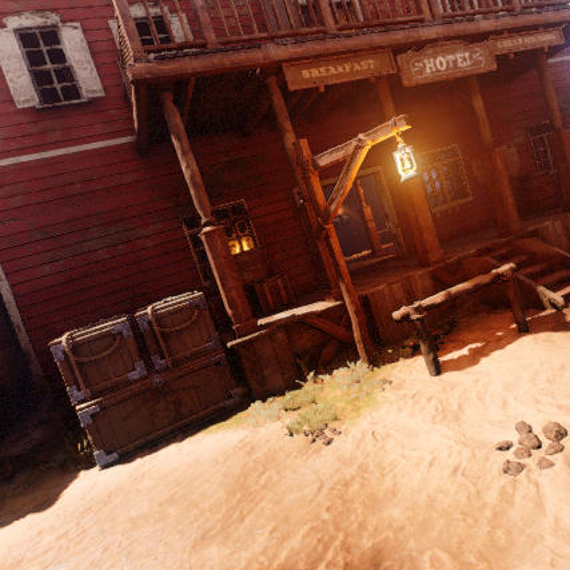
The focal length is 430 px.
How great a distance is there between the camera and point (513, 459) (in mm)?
3003

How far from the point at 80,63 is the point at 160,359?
6024mm

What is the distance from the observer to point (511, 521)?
2.48 m

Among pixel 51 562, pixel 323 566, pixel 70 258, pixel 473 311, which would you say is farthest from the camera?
pixel 70 258

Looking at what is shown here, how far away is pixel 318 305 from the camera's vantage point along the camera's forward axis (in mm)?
7162

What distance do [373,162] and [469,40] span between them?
10.5ft

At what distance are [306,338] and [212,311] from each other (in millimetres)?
1967

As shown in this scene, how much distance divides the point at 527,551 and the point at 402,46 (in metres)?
7.18

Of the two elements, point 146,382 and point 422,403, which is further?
point 146,382

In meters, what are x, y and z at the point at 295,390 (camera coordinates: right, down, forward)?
(0.18, 1.57, 6.31)

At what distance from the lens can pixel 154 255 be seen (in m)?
8.77

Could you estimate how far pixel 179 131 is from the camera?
6.29 meters

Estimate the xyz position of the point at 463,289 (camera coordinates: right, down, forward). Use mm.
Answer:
(2300, 57, 5277)

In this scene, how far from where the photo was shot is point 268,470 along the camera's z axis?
13.8ft

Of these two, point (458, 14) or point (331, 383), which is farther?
point (458, 14)

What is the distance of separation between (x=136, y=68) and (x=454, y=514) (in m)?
5.95

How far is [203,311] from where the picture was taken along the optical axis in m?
6.46

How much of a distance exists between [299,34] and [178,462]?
20.4ft

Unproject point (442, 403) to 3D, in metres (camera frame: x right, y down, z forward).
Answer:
(1.63, 1.23, 4.25)

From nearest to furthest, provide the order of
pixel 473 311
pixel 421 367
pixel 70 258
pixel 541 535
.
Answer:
1. pixel 541 535
2. pixel 421 367
3. pixel 473 311
4. pixel 70 258

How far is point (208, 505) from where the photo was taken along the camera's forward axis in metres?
3.95

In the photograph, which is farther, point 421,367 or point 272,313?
point 272,313

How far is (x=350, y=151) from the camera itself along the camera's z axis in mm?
5408
